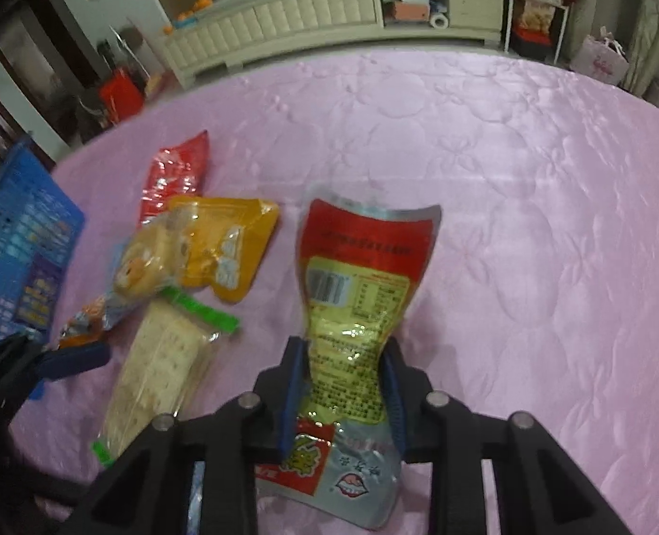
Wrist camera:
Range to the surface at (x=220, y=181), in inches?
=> About 8.2 inches
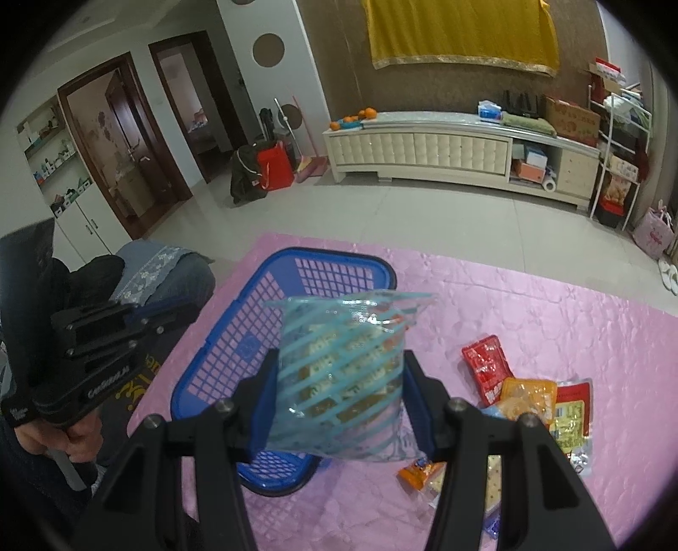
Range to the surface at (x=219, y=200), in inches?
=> About 82.3 inches
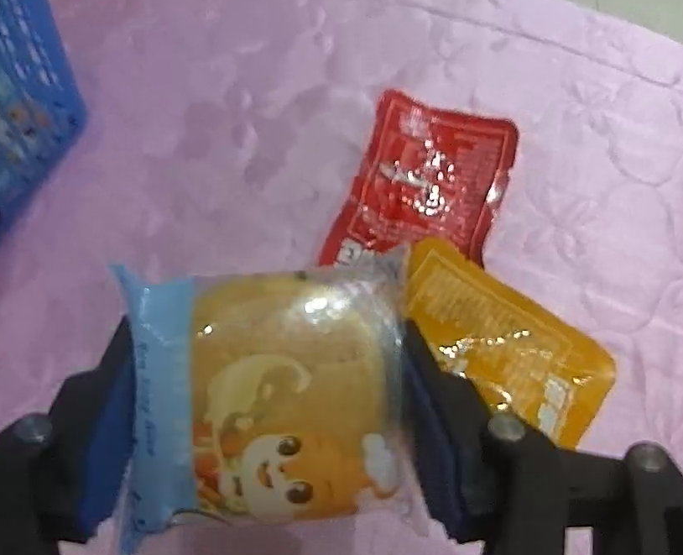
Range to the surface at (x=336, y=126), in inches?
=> About 8.5 inches
